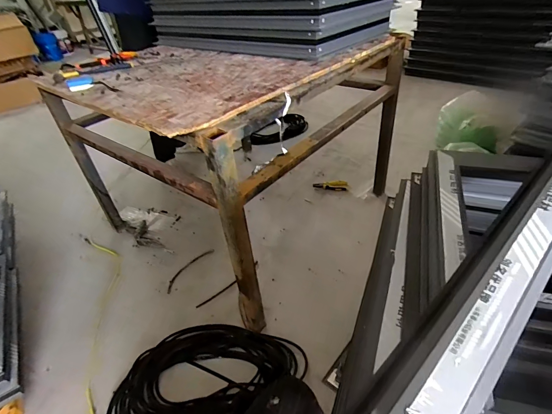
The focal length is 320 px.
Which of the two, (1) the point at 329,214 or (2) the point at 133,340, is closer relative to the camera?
(2) the point at 133,340

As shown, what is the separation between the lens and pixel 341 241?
1.384 meters

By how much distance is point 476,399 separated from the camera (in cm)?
20.4

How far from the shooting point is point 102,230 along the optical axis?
155.2 cm

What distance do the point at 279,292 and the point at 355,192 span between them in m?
0.719

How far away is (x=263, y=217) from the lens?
1.608 m

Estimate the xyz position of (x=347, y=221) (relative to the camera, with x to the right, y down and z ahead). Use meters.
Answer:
(0.330, 0.066, 1.481)

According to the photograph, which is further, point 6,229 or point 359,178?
point 359,178

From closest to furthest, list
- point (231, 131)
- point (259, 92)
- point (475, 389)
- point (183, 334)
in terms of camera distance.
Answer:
point (475, 389)
point (231, 131)
point (259, 92)
point (183, 334)

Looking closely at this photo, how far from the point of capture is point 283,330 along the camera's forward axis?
44.23 inches

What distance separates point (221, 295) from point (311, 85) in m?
0.827

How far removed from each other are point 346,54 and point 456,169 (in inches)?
25.79

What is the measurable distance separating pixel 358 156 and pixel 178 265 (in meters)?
1.256

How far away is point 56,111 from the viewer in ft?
3.976

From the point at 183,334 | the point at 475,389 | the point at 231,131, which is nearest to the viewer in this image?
the point at 475,389

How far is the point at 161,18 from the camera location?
1.370 m

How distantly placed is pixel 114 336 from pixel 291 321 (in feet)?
2.072

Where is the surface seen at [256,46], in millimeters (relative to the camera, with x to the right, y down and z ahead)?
(-70, -562, 1140)

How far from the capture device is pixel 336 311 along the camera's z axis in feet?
3.759

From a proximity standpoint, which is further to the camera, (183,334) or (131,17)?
(131,17)

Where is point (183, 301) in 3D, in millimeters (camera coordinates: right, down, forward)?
(-358, 367, 1260)

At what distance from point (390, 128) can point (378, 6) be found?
1.589 feet

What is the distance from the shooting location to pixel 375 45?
110.8 centimetres
